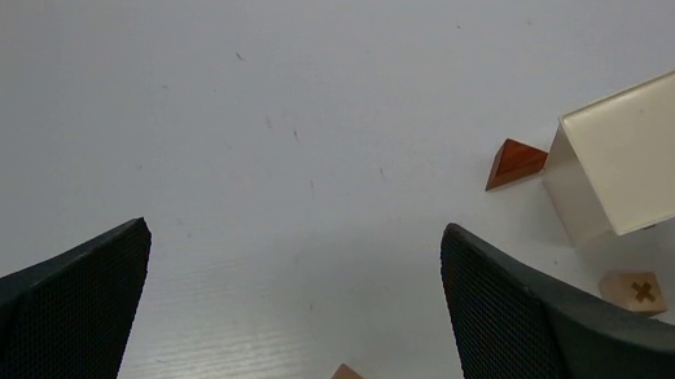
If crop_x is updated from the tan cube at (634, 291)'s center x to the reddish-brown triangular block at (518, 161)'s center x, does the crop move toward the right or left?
Left.
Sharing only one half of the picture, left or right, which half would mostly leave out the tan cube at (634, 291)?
Left.
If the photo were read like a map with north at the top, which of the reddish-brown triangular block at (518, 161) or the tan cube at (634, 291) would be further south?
The tan cube.
